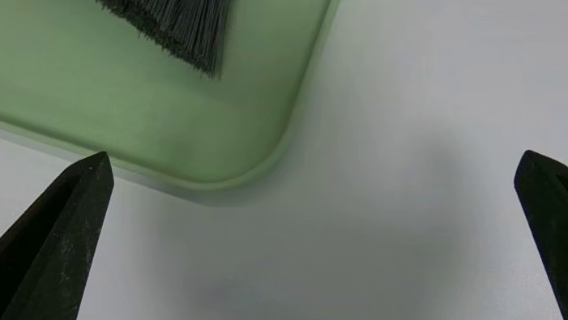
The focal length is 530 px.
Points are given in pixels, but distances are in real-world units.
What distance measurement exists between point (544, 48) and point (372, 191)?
88mm

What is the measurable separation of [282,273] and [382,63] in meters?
0.094

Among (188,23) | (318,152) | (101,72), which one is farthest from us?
(101,72)

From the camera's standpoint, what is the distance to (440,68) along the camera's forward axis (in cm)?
21.4

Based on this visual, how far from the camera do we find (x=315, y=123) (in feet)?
0.707

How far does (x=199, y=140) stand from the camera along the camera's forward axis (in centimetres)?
21.9

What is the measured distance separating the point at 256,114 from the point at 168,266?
2.81 inches

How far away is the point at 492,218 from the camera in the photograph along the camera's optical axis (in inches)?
7.72

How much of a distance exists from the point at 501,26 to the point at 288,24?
86mm

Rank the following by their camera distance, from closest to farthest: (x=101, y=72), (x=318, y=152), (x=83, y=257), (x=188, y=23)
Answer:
(x=83, y=257)
(x=188, y=23)
(x=318, y=152)
(x=101, y=72)

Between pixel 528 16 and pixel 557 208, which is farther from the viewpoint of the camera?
pixel 528 16

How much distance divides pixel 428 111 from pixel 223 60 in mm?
87

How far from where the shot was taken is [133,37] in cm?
23.6

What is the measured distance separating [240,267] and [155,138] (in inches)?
2.60

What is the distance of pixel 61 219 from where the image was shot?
0.093 m

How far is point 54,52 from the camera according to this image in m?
0.241

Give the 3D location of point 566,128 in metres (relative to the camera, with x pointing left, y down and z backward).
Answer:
(-0.106, -0.012, -0.201)

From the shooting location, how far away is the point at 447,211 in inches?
7.84

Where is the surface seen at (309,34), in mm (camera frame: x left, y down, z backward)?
(-11, -52, -224)

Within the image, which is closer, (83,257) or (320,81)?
(83,257)

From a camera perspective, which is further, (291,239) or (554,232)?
(291,239)

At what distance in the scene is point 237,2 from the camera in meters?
0.233

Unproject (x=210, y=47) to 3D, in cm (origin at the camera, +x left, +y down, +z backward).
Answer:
(2.8, -4.3, -20.3)
